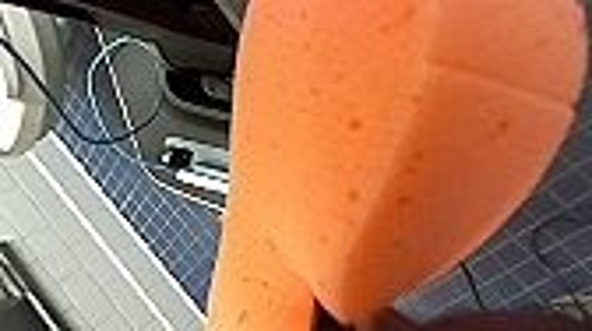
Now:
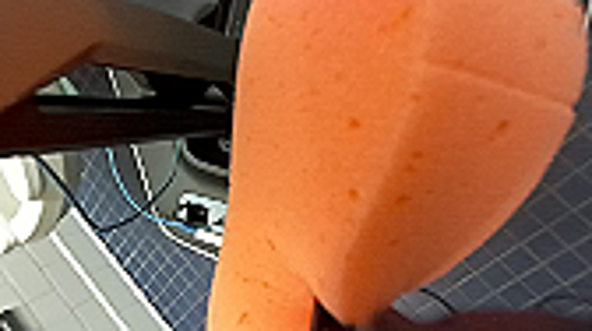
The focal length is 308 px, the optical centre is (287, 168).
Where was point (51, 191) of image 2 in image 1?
[30, 94]
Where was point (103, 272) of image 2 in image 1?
[101, 216]
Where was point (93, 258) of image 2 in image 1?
[89, 200]
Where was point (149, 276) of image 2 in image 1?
[146, 219]
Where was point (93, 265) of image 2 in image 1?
[89, 207]
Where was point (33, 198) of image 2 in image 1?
[12, 97]
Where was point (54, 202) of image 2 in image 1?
[36, 107]
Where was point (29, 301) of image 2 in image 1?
[26, 235]
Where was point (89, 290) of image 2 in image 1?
[86, 230]
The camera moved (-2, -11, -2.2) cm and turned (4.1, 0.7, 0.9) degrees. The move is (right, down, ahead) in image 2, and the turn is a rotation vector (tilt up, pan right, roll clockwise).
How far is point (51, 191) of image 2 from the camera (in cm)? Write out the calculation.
In image 1: (30, 94)
Lens distortion: small
Corrected for the turn = (30, 94) rotated by (-4.1, -0.7, -0.9) degrees = (26, 120)
Disparity in y = 120 - 191 = -71 px
Pixels from centre = 120 - 168 = -48 px
Depth = (focal length * move down - pixels from centre * move ahead) / disparity = (308 * (-11) - (-48) * (-2.2)) / (-71) = (-3388 - 105.6) / (-71) = -3493.6 / (-71) = 49.2 cm
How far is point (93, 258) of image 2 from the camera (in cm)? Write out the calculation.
In image 1: (89, 200)
Lens distortion: small
Corrected for the turn = (89, 200) rotated by (-4.1, -0.7, -0.9) degrees = (82, 226)
Disparity in y = 226 - 258 = -32 px
Pixels from centre = 226 - 168 = 58 px
Depth = (focal length * move down - pixels from centre * move ahead) / disparity = (308 * (-11) - 58 * (-2.2)) / (-32) = (-3388 - (-127.6)) / (-32) = -3260.4 / (-32) = 101.9 cm
